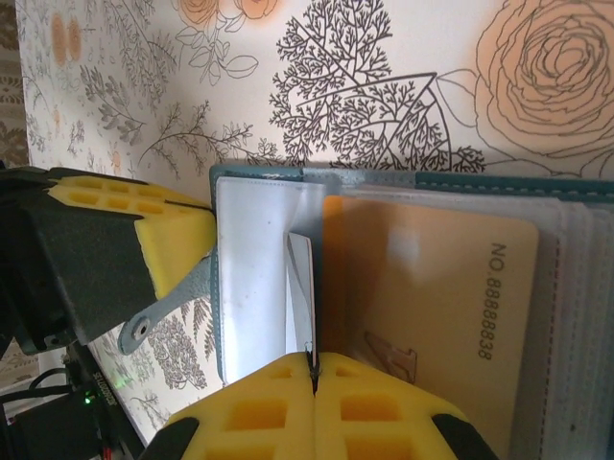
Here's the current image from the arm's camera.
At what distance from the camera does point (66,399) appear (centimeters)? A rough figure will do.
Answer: Approximately 33 cm
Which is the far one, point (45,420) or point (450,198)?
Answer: Point (45,420)
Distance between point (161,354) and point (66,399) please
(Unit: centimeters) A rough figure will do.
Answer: Approximately 16 cm
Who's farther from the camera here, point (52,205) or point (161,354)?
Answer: Point (161,354)
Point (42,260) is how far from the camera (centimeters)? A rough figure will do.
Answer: Approximately 13 cm
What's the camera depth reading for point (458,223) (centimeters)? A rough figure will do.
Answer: Approximately 8 cm
